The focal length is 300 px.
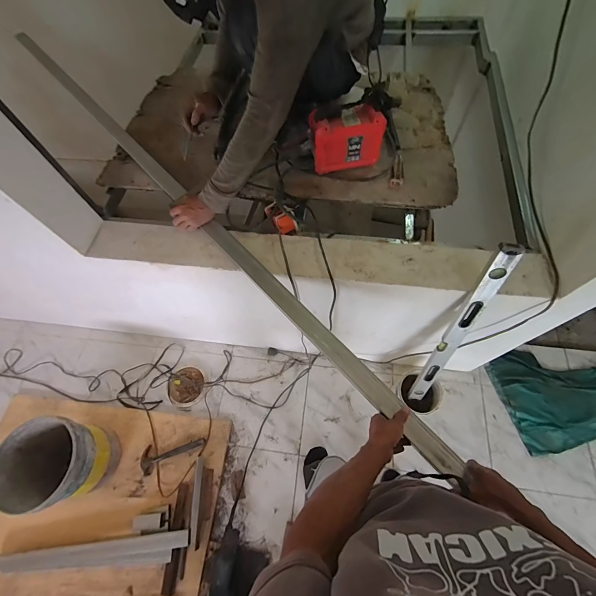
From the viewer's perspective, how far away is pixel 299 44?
0.718 metres

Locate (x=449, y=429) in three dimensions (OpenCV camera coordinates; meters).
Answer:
(0.656, 0.568, 1.320)

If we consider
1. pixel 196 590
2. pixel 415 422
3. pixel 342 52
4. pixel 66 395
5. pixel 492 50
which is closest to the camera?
pixel 415 422

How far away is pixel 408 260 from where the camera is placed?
844mm

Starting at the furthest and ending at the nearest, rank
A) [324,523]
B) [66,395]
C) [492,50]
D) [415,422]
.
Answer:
[66,395] > [492,50] > [415,422] > [324,523]

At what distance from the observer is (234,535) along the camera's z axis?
1163 millimetres

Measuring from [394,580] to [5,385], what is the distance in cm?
192.0

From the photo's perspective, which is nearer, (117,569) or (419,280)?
(419,280)

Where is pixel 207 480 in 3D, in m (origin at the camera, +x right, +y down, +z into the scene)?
(-0.375, 0.755, 1.261)

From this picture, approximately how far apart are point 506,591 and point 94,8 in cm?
289.1

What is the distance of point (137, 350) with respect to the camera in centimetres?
153.8

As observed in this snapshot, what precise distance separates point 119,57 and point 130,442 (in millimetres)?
2348

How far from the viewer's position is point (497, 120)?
112.7 centimetres

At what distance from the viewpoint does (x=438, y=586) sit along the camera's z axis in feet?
0.911

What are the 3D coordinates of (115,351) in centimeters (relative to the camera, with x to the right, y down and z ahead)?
(-91.8, 27.1, 153.3)

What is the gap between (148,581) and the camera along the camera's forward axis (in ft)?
3.719

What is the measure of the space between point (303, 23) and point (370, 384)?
833 millimetres

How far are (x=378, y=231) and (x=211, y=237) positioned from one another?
1.220 meters

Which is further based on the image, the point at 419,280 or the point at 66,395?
the point at 66,395

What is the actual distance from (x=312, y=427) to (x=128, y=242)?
102.8 cm

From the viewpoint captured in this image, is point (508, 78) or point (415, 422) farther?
point (508, 78)

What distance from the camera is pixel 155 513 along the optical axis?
1202 mm

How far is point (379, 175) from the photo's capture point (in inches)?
38.64
